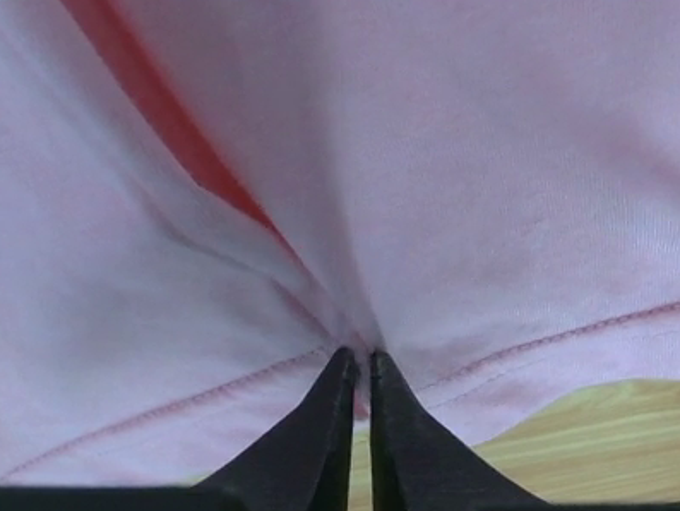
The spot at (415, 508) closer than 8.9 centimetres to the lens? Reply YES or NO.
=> YES.
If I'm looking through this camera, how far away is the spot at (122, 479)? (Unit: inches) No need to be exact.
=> 7
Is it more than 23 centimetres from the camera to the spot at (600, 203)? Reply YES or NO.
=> NO.
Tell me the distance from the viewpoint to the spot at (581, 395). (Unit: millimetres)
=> 174
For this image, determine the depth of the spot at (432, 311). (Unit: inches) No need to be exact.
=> 5
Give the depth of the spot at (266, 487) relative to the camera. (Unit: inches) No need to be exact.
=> 3
